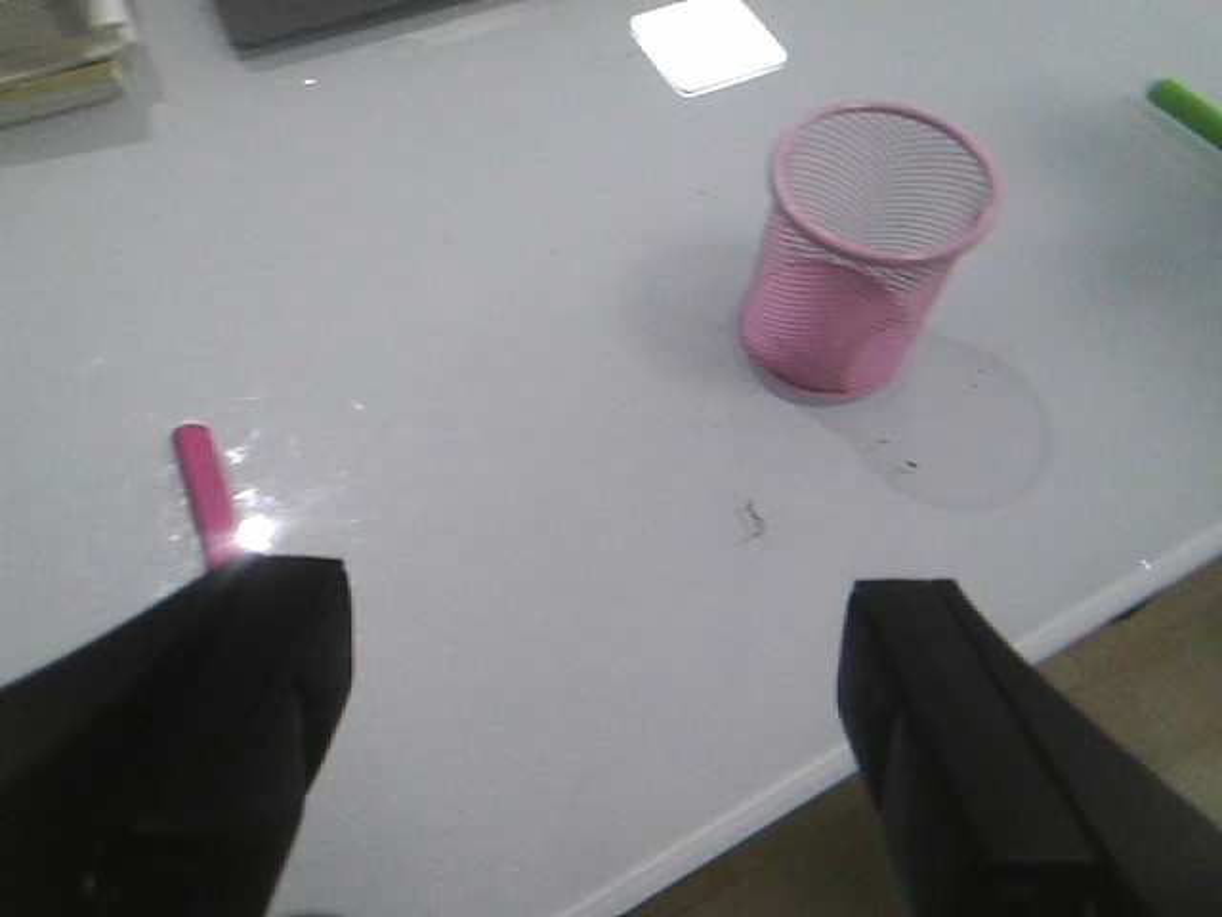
> Please estimate the real-world length of the pink holder at <884, 191>, taking its longest visible dimension.
12.6 centimetres
> Camera distance of the pink holder at <884, 191>?
40.5 centimetres
